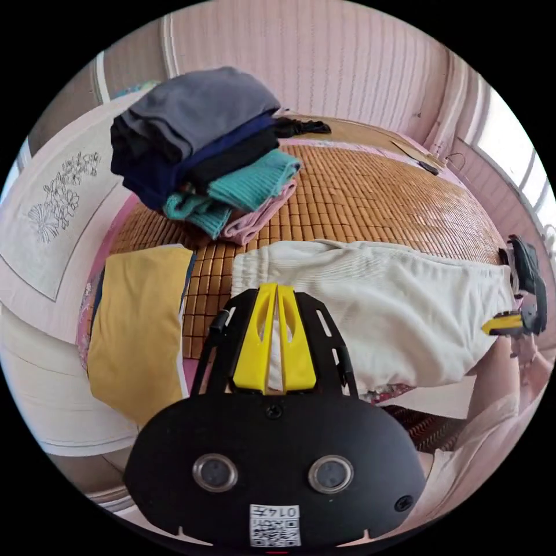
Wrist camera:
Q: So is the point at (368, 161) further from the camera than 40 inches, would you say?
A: no
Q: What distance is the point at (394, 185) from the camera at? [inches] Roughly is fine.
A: 16
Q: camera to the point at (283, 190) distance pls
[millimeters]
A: 344
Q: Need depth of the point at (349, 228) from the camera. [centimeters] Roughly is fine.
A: 32
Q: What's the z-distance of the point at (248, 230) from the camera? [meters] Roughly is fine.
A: 0.29
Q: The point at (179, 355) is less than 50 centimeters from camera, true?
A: yes
